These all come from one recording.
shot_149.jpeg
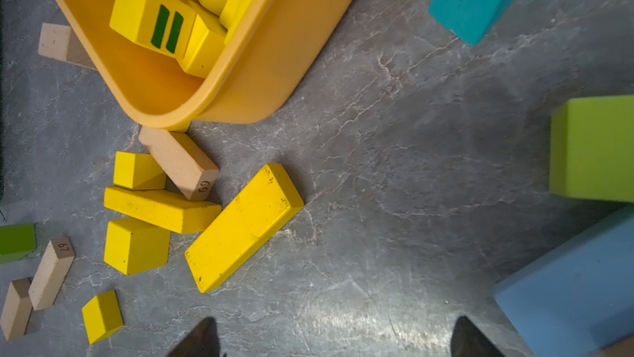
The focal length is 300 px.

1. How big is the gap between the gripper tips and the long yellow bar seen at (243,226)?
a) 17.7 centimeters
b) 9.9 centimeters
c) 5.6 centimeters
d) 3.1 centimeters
b)
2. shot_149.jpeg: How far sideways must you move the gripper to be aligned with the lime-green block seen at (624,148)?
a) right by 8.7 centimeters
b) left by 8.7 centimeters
a)
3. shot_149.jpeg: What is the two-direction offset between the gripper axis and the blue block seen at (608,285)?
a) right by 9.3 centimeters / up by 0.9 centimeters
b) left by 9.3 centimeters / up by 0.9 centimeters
a)
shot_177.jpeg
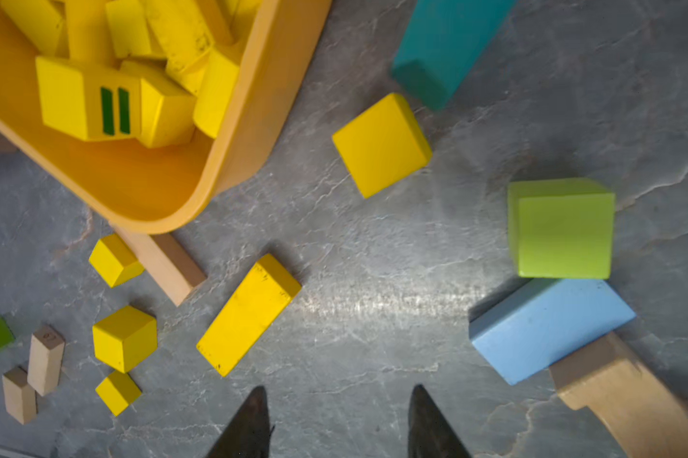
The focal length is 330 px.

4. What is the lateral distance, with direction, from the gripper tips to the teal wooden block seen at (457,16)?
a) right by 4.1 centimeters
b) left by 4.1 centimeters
a)
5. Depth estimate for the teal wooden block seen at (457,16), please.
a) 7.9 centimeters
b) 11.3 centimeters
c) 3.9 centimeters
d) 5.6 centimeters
b)
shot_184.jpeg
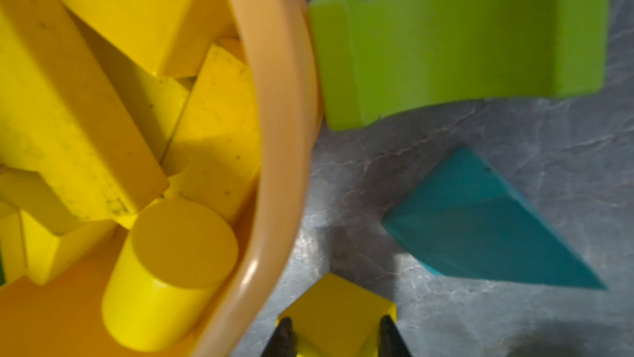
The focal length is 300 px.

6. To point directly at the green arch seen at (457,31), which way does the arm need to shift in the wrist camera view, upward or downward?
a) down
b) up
b)
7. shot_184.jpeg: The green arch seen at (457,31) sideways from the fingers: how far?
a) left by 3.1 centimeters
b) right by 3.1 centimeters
b)
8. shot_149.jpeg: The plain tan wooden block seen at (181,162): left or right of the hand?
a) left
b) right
a)
